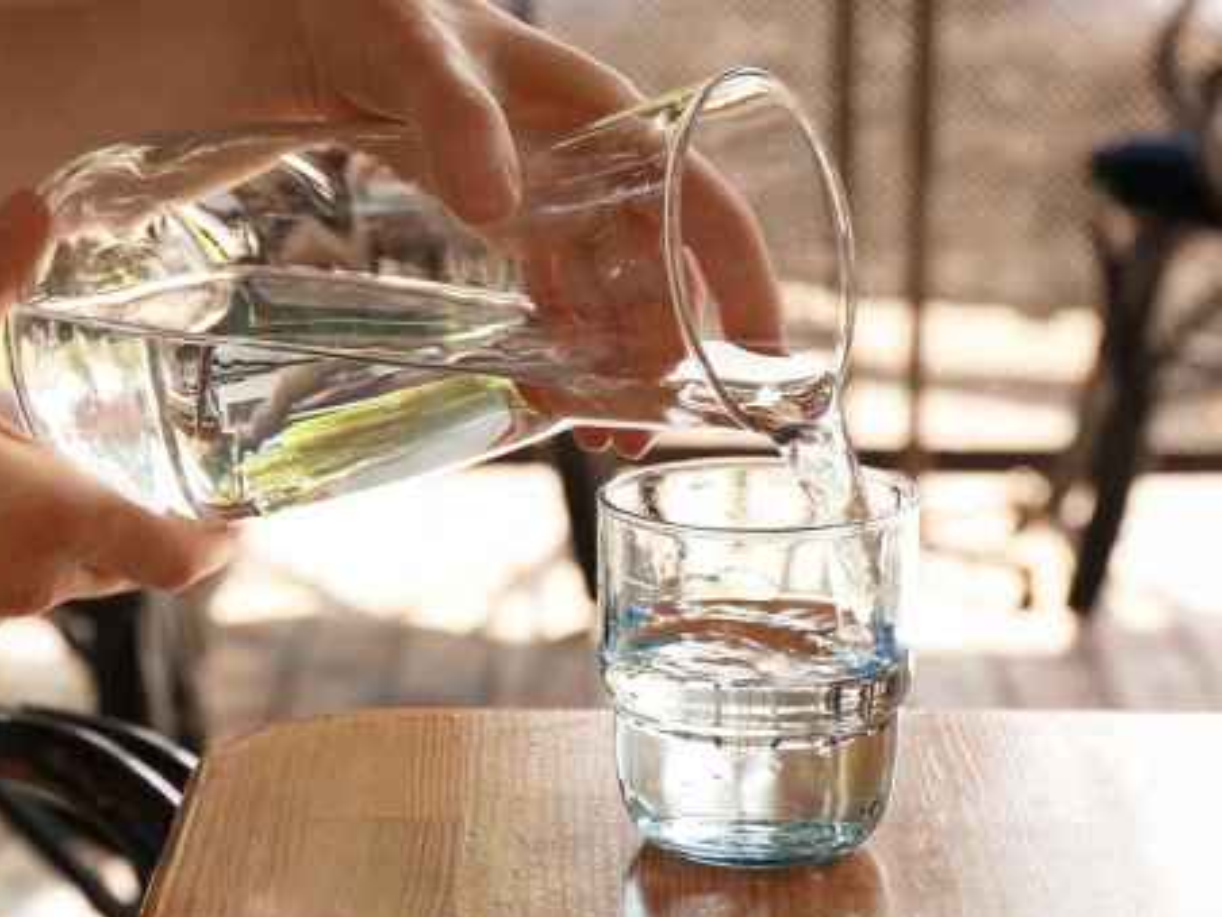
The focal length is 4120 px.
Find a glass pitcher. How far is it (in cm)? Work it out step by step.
Position in the image: (420, 304)
Opposite edges: (14, 353), (850, 247)
Size in the image = √((850 − 14)² + (353 − 247)²) = 843 px
Physical size ≈ 22.5 cm
Depth = focal length × physical size ÷ size in the image = 4120 × 22.5 ÷ 843 = 110.0 cm
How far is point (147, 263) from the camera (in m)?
1.126
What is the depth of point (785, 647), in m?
1.127
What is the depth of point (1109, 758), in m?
1.184
